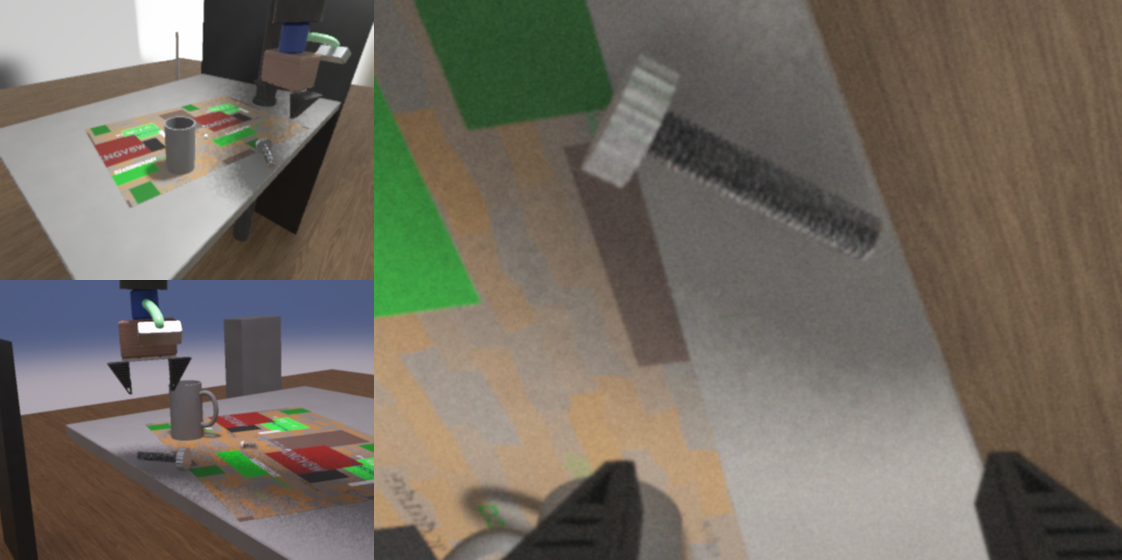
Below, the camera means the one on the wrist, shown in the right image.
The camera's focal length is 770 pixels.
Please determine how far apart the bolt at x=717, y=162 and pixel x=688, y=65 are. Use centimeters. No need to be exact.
3 cm.
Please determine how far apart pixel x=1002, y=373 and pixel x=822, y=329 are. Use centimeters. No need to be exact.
121 cm.
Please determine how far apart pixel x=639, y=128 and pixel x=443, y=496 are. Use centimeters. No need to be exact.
23 cm.
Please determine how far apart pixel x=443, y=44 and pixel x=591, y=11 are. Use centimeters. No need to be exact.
5 cm.
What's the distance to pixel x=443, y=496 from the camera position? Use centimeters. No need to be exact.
35 cm.
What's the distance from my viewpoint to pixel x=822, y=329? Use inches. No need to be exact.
12 in.
